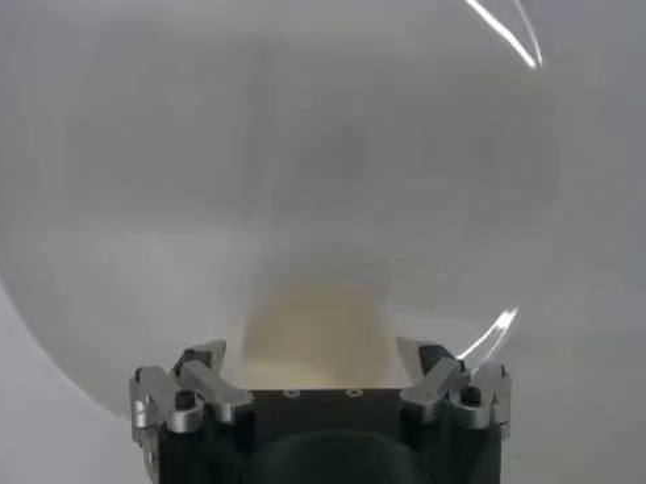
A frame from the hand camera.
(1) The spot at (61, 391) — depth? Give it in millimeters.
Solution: Its depth is about 229 mm.
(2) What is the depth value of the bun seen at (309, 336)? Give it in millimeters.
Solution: Its depth is about 257 mm.
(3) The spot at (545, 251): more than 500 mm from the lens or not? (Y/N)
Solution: N
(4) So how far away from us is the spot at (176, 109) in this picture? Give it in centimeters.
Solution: Maybe 22.7 cm.
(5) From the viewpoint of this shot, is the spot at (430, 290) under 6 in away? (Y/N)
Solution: N
